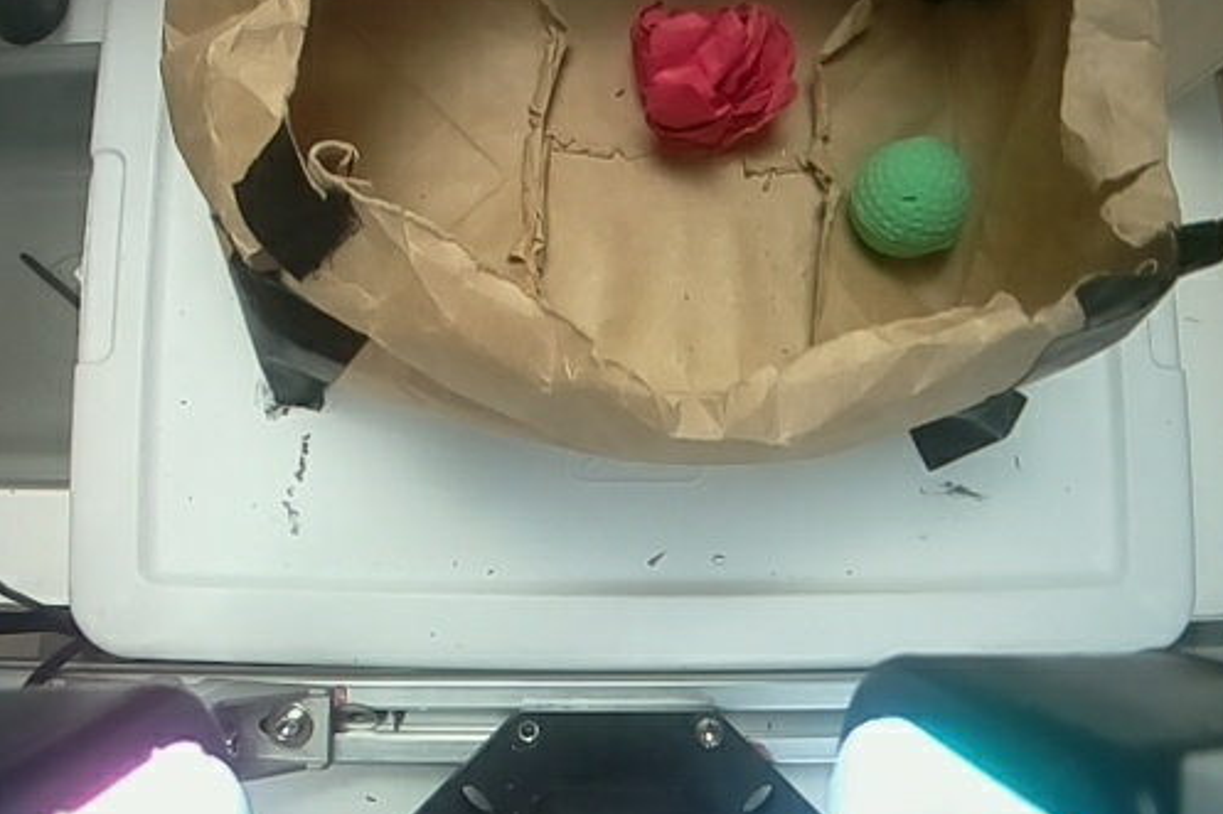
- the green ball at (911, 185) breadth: 1.5 in
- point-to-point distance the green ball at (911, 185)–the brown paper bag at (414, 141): 6.7 in
